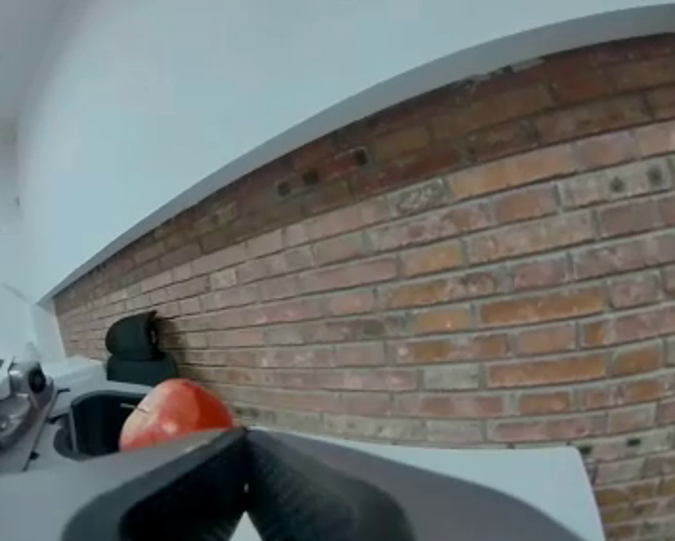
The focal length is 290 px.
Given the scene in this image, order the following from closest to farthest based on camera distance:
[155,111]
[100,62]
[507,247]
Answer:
[507,247] < [155,111] < [100,62]

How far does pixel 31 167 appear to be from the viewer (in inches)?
48.11

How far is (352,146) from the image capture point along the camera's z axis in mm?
589

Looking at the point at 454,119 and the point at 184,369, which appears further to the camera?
the point at 184,369

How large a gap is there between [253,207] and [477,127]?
0.514m

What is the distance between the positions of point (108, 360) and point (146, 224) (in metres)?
0.653

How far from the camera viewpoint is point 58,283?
3.625 ft

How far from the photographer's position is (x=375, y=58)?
41.7 centimetres

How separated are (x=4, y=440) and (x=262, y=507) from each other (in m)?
0.154

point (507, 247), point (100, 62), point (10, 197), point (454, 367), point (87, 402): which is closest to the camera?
point (87, 402)

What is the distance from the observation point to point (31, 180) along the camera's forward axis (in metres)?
1.231

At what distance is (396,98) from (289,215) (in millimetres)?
330

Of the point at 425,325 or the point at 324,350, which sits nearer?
the point at 425,325

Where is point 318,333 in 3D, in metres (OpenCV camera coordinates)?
(-0.041, 0.145, 0.659)

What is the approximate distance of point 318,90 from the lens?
459mm

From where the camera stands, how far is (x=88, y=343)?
1286 mm

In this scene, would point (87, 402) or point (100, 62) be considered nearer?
point (87, 402)

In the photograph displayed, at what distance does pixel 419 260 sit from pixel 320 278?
0.703 feet

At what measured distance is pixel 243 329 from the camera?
0.751 metres

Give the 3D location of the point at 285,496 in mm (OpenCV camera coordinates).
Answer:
(-13, 74, 78)

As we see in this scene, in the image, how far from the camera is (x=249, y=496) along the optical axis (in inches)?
3.50

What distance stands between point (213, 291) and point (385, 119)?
0.626 metres

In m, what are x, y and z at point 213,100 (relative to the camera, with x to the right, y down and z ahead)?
(-0.250, -0.378, 0.545)
